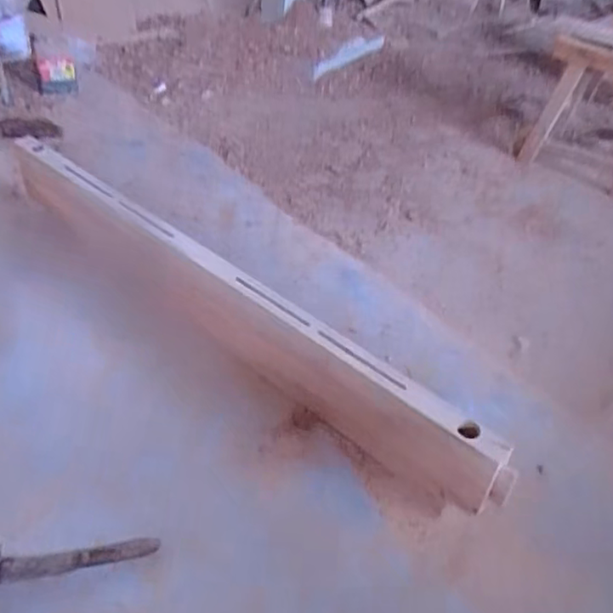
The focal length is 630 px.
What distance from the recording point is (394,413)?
1.312 metres

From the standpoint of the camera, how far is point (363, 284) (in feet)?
6.063

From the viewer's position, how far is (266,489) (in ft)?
4.406

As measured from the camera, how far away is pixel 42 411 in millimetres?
1573

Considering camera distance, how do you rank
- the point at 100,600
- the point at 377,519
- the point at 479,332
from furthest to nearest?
the point at 479,332 > the point at 377,519 > the point at 100,600

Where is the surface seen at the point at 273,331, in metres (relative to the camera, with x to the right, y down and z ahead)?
(-0.077, 0.058, 1.479)

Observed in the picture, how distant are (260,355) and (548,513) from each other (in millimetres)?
713

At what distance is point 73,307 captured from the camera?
5.900 feet

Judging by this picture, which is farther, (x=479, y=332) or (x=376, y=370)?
(x=479, y=332)

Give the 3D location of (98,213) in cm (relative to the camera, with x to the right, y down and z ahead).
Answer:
(-60.8, -27.1, 183.9)

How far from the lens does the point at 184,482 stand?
133.9cm

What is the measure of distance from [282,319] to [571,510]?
731 millimetres

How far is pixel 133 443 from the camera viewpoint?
1444mm

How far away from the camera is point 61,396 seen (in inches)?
63.22

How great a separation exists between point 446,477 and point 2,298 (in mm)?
1386

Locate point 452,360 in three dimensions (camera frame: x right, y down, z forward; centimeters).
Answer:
(38.0, 13.9, 164.7)

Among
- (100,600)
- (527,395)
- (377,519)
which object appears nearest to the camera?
(100,600)

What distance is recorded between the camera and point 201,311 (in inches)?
64.23

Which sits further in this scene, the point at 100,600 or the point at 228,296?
the point at 228,296

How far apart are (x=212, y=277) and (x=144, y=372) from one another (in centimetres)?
30.0

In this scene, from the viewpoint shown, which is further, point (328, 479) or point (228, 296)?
point (228, 296)

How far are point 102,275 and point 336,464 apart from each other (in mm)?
921

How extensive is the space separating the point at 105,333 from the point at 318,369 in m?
0.653
